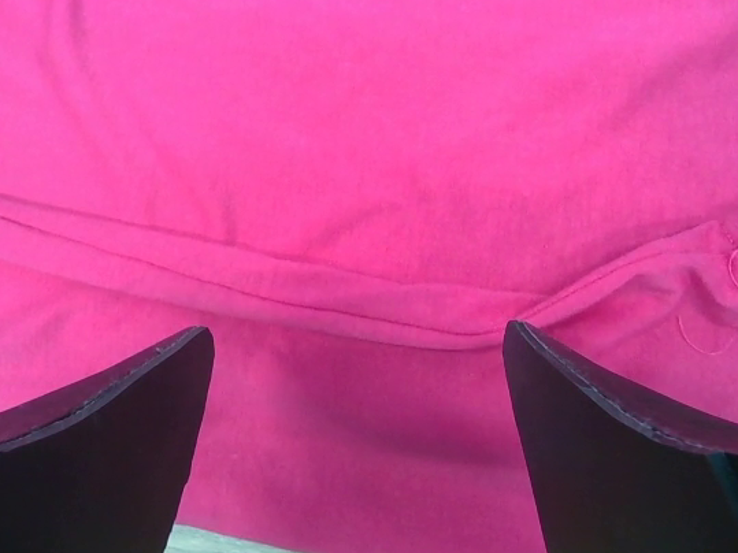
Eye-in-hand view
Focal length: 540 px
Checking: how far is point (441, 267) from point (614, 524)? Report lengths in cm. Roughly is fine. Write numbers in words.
Twelve centimetres
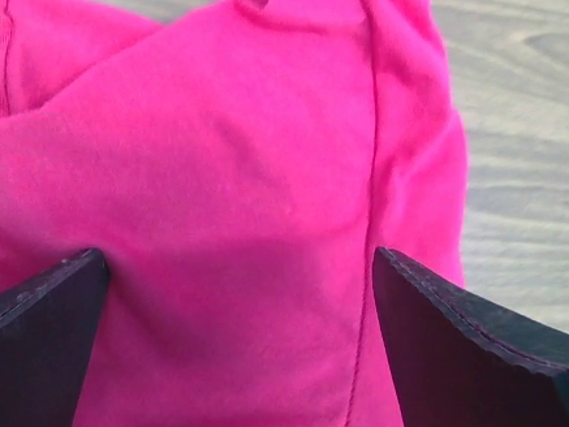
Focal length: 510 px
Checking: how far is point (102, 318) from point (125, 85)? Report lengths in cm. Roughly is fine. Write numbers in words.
Seven centimetres
